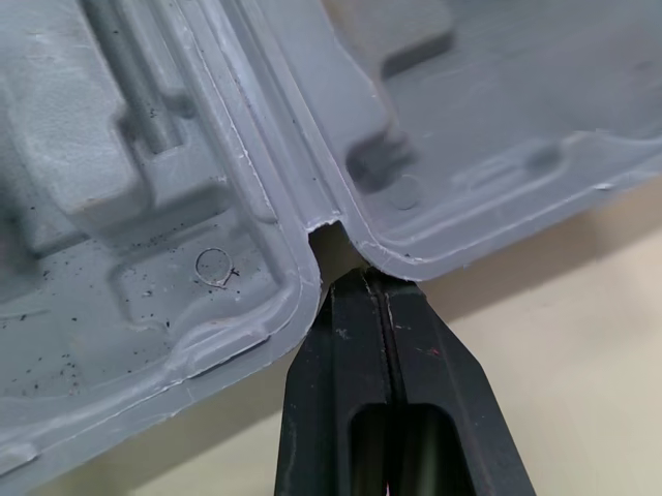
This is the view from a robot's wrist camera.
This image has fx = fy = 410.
Between the surface at (361, 207) and the surface at (641, 293), the lens is nearest to the surface at (361, 207).
The camera sees the surface at (26, 259) at a depth of 0.089 m.
The Euclidean distance from the surface at (278, 253) to the surface at (26, 259) measures 0.059 m.
